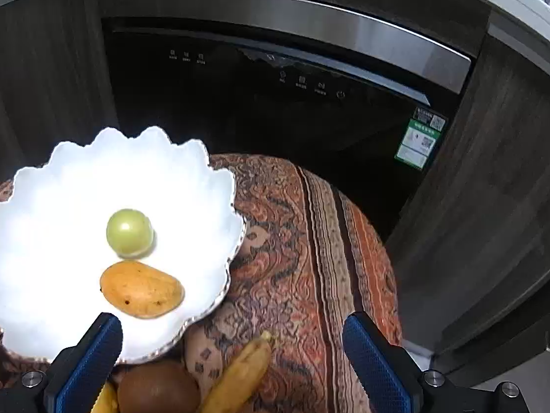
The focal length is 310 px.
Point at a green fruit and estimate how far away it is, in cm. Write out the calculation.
Position in the image: (130, 233)
Opposite edges: (108, 244), (151, 224)
Apparent size = √((151 − 108)² + (244 − 224)²) = 47 px
True size ≈ 4.6 cm
Distance from the camera = focal length × true size ÷ apparent size = 310 × 4.6 ÷ 47 = 30.3 cm
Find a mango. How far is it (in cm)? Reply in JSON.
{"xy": [142, 290], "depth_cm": 24.8}
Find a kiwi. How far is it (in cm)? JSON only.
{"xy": [159, 394], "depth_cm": 19.2}
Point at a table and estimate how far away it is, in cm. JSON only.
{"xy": [327, 285], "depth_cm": 29.9}
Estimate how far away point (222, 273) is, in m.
0.240
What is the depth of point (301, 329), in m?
0.270
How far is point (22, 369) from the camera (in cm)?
22.2
